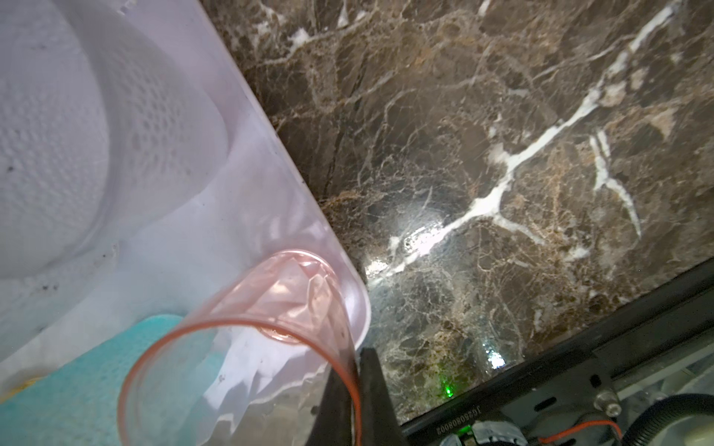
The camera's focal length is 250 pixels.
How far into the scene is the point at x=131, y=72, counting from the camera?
~6.2 centimetres
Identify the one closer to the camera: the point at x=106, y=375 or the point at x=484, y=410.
The point at x=106, y=375
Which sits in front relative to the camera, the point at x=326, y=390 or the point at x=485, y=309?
The point at x=326, y=390
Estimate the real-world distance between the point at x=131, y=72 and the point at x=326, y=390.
~9.5 centimetres
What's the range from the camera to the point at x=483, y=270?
~15.5 centimetres
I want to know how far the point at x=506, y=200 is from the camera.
~14.6 centimetres
